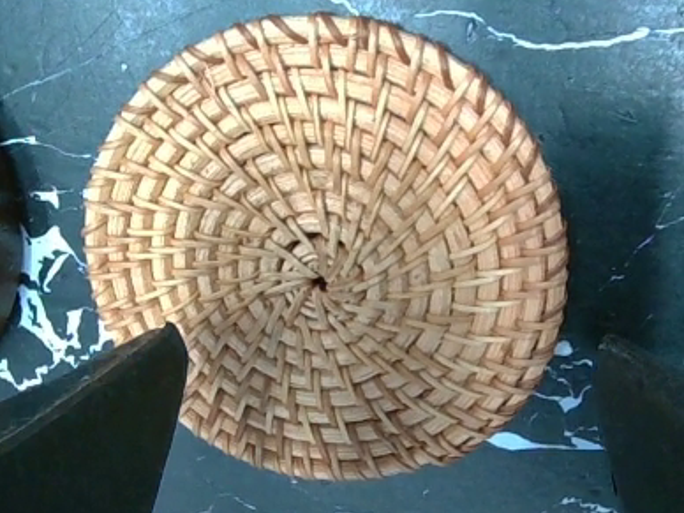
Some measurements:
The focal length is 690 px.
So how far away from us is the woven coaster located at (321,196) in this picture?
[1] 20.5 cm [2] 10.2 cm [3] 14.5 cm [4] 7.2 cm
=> [3]
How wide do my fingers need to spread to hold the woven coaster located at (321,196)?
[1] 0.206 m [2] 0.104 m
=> [2]
